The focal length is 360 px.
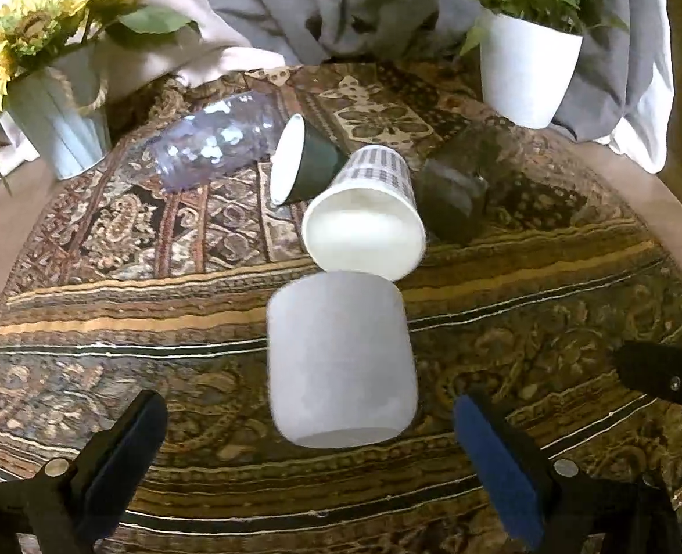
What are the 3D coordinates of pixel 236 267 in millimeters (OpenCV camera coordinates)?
(-74, -7, 247)

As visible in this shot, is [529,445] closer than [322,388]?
Yes

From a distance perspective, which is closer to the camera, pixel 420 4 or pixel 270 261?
pixel 270 261

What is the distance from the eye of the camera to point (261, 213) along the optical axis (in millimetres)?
287

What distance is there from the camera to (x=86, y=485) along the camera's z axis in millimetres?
54

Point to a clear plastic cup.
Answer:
(215, 145)

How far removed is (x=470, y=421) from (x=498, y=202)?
248 mm

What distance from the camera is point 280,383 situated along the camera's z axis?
13.7 cm

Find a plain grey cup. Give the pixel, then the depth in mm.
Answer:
(341,357), 137 mm

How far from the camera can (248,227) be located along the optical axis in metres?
0.275

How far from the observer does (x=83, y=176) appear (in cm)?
35.9

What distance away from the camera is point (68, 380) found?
7.22 inches

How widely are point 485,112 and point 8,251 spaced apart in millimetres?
619

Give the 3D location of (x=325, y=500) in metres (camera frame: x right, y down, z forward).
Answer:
(-0.005, 0.107, 0.148)

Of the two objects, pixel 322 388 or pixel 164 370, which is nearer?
pixel 322 388

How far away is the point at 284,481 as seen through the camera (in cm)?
15.4

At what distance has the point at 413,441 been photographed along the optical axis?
0.167m

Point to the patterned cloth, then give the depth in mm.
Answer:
[210,485], 150 mm

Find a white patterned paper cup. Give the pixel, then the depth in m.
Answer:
(366,215), 0.201 m

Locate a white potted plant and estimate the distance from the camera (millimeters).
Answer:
(529, 55), 322 millimeters

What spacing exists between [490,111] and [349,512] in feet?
1.558

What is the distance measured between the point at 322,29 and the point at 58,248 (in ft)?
1.446

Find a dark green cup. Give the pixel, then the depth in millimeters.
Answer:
(305, 159), 249 millimeters
